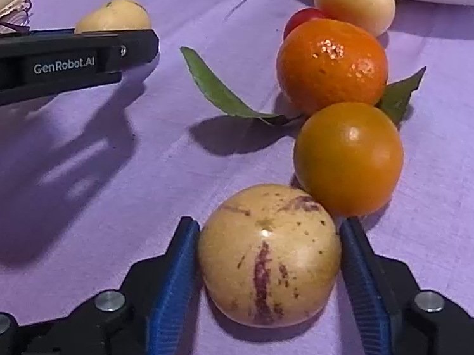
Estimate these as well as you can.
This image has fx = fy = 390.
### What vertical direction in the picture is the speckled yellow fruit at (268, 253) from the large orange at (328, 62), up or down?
down

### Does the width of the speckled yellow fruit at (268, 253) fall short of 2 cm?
No

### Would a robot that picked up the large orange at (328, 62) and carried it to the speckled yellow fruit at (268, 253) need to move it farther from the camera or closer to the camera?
closer

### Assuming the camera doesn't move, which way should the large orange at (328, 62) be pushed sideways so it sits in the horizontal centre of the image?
left

